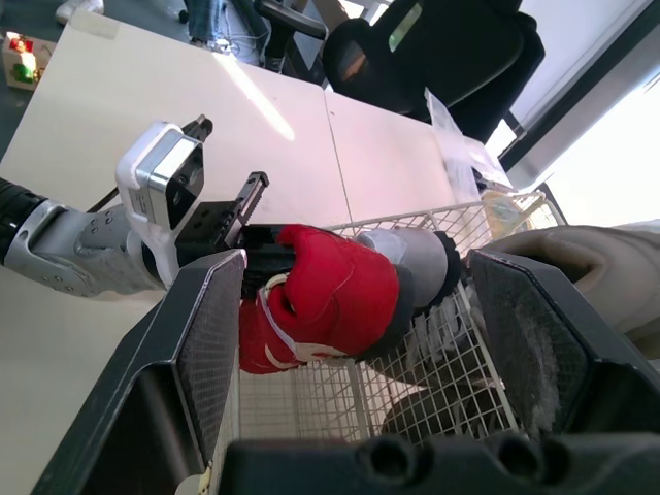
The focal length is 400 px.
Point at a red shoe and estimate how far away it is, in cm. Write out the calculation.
Position in the image: (342, 303)
Endpoints: (257, 299), (413, 299)
Size in pixels = 413 - 257 = 156 px
True size ≈ 7.8 cm
Distance from the camera = focal length × true size / size in pixels = 400 × 7.8 / 156 = 20.0 cm
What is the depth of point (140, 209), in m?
0.203
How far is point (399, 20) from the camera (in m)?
1.099
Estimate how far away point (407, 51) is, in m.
1.056
